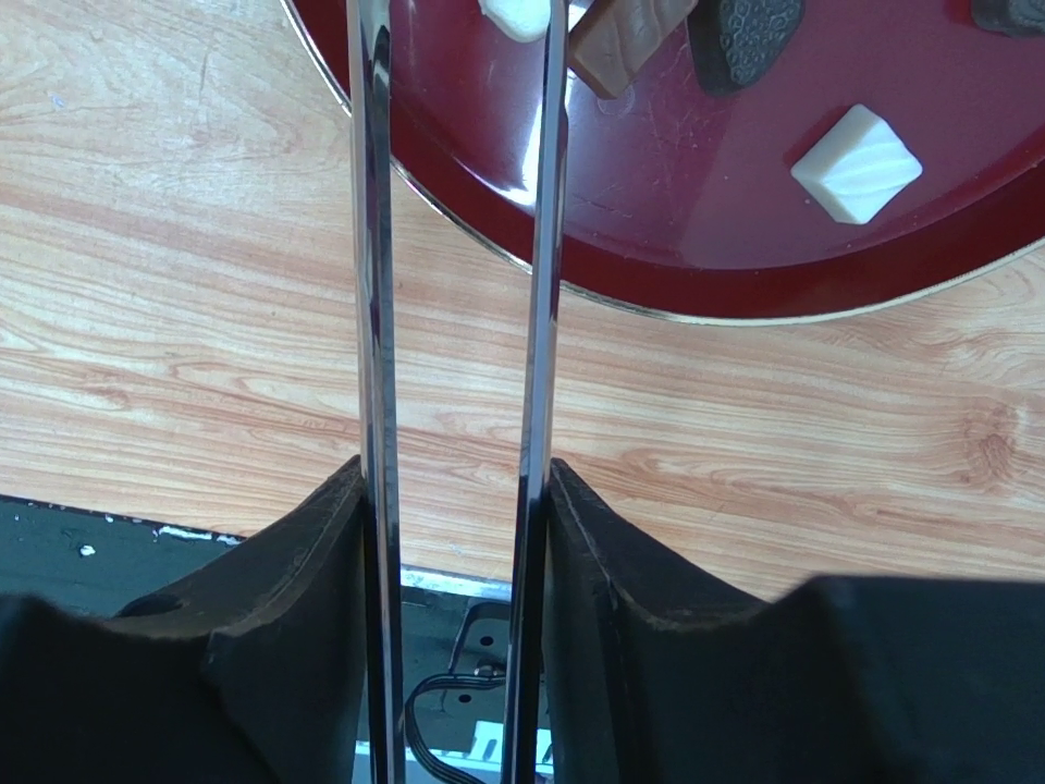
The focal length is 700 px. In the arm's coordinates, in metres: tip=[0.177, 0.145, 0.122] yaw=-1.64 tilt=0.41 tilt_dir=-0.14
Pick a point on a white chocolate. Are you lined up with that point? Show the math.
White chocolate: at (858, 167)
Going straight down, the gripper lands at: (446, 297)
Error right in the image ≈ 0.124 m
Error up in the image ≈ 0.046 m
Image right, in the arm's axes = (cos(yaw), sin(yaw)) = (cos(-1.64), sin(-1.64)) = (-0.069, -0.998)
Image up, in the arm's axes = (-sin(yaw), cos(yaw)) = (0.998, -0.069)
Move = error right · image right + error up · image up = 0.124 · (-0.069, -0.998) + 0.046 · (0.998, -0.069) = (0.037, -0.127) m
Target = tip + move = (0.177, 0.145) + (0.037, -0.127) = (0.214, 0.018) m
Distance to move = √(0.037² + (-0.127)²) = 0.132 m
Lined up (within 0.02 m)? 0.132 ≥ 0.02, so no
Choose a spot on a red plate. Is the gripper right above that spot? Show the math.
Red plate: at (703, 243)
Going straight down, the gripper lands at: (446, 297)
Error right in the image ≈ 0.088 m
Error up in the image ≈ 0.018 m
Image right, in the arm's axes = (cos(yaw), sin(yaw)) = (cos(-1.64), sin(-1.64)) = (-0.069, -0.998)
Image up, in the arm's axes = (-sin(yaw), cos(yaw)) = (0.998, -0.069)
Move = error right · image right + error up · image up = 0.088 · (-0.069, -0.998) + 0.018 · (0.998, -0.069) = (0.012, -0.089) m
Target = tip + move = (0.177, 0.145) + (0.012, -0.089) = (0.189, 0.056) m
Distance to move = √(0.012² + (-0.089)²) = 0.090 m
Lined up (within 0.02 m)? 0.090 ≥ 0.02, so no
